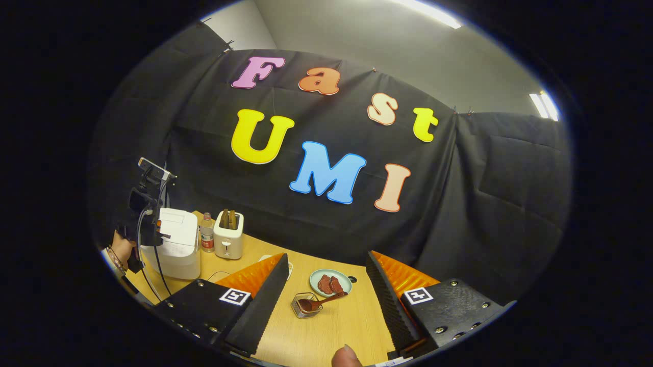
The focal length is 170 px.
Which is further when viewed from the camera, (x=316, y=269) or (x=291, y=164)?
(x=291, y=164)

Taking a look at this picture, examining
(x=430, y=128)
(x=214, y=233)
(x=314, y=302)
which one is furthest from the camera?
(x=430, y=128)

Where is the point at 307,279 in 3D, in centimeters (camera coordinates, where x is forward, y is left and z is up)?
(62.5, 8.8, -47.4)

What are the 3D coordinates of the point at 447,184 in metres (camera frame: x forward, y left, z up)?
(0.814, -0.734, 0.016)

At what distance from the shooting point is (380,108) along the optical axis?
2.694 ft

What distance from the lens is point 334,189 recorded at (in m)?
0.863

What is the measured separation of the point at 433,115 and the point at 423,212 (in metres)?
0.761

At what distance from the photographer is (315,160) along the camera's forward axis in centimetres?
83.2

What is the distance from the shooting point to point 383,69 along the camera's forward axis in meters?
0.797

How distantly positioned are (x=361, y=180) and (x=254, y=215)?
0.636 meters

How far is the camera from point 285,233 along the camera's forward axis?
2.910ft

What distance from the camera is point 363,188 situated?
87.5 centimetres

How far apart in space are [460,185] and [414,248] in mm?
525

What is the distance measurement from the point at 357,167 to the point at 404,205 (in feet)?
1.307

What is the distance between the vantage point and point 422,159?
0.885 metres

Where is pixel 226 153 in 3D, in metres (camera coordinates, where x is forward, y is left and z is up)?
(0.772, 0.559, 0.211)

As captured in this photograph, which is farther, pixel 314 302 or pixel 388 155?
pixel 388 155

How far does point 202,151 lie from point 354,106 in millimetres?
930

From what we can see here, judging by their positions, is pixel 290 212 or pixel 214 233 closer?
pixel 214 233

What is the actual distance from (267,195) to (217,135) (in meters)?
0.502

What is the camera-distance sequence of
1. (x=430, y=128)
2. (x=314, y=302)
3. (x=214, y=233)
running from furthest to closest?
(x=430, y=128)
(x=214, y=233)
(x=314, y=302)

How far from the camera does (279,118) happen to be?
0.775 meters

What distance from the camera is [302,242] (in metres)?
0.903
